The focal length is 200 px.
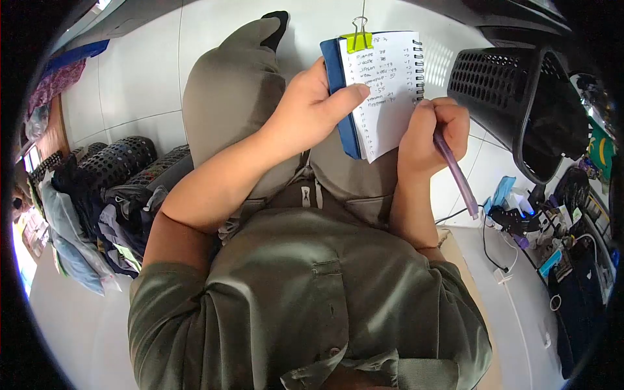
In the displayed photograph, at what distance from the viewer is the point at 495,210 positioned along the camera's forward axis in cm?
77.7

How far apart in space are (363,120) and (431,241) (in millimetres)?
224

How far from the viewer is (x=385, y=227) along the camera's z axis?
0.325 meters

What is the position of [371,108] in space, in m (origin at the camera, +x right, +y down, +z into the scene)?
(0.050, -0.091, 0.177)

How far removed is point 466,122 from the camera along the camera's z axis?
133 mm

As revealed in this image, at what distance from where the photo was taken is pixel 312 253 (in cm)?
19.6

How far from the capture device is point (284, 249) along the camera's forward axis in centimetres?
18.7

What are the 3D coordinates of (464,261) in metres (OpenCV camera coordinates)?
(0.675, 0.282, 0.726)

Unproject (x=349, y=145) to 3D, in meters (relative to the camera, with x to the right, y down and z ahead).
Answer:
(0.031, -0.060, 0.206)

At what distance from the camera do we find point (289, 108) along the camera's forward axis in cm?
15.9

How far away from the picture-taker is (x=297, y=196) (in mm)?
293

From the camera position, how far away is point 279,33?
38.6 cm

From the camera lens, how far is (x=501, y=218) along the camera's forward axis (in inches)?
30.19
